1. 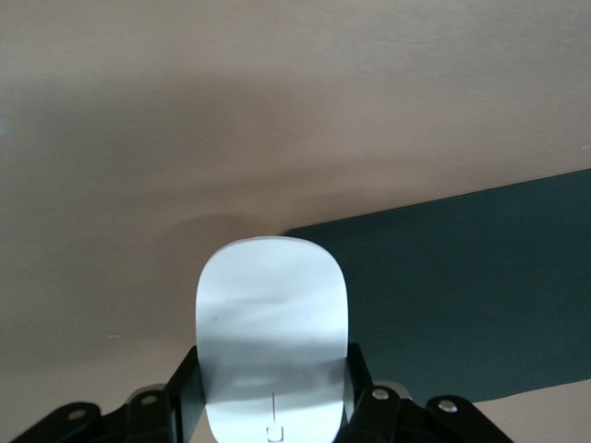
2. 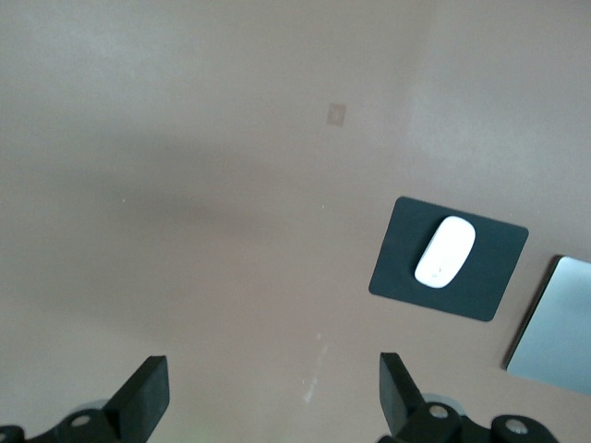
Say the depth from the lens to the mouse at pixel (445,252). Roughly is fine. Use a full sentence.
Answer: From the lens, the mouse at pixel (445,252) is about 53 centimeters away.
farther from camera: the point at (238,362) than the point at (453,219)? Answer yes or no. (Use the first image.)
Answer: No.
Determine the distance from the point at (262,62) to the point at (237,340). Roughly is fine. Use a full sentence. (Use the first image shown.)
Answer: The real-world distance between the point at (262,62) and the point at (237,340) is approximately 12 centimeters.
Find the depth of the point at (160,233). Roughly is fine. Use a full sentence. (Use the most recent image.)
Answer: The point at (160,233) is at a depth of 56 centimeters.
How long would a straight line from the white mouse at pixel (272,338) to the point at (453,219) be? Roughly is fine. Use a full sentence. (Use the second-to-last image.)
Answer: The segment joining the white mouse at pixel (272,338) and the point at (453,219) has a length of 12 centimeters.
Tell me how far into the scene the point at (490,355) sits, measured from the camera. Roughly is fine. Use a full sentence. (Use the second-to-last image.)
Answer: Relative to the camera, the point at (490,355) sits at a depth of 24 centimeters.
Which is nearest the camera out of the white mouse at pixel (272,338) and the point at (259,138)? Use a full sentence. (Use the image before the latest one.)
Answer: Looking at the white mouse at pixel (272,338) and the point at (259,138), the camera sits closer to the white mouse at pixel (272,338).
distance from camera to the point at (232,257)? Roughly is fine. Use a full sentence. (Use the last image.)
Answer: Looking through the camera, the point at (232,257) is about 56 centimeters away.
